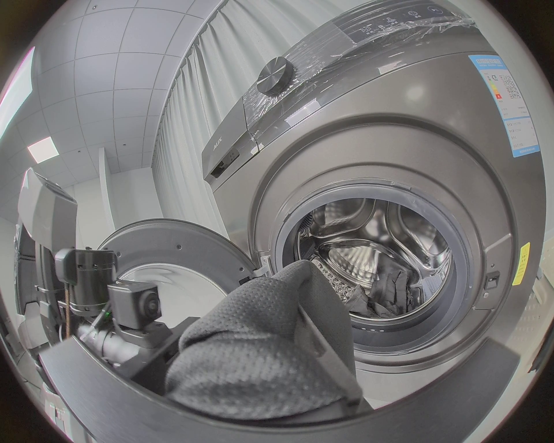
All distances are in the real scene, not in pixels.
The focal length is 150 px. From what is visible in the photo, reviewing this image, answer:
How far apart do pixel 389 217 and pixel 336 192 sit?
0.307m

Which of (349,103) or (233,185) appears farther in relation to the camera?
(233,185)

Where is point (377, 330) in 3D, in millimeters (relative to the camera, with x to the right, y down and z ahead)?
(216, 234, 240)

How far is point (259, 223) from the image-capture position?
29.4cm

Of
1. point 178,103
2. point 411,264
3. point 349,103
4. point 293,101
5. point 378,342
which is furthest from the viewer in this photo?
point 178,103

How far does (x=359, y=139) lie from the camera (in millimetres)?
140

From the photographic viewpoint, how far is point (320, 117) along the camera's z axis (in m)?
0.150

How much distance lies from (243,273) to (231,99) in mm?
1180

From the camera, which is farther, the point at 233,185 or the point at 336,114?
the point at 233,185

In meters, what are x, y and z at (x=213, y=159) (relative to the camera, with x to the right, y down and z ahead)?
(-0.144, -0.140, 0.308)

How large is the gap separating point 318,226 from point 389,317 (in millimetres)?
378

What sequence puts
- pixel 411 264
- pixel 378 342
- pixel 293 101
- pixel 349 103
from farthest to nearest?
pixel 411 264
pixel 378 342
pixel 293 101
pixel 349 103

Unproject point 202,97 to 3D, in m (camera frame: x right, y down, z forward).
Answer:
(-0.724, -1.193, 1.087)

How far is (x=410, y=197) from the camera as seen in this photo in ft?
0.400

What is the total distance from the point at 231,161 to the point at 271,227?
15.0 centimetres

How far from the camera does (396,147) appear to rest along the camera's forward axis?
0.120 meters

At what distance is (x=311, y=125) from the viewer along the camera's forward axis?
0.160 meters

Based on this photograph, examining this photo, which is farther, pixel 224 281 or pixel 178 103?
pixel 178 103

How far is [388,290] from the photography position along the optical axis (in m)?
0.359

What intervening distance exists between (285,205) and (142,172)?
14.803 feet

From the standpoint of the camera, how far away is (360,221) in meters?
0.424

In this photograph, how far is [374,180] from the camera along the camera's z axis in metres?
0.144

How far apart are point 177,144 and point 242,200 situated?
2121mm
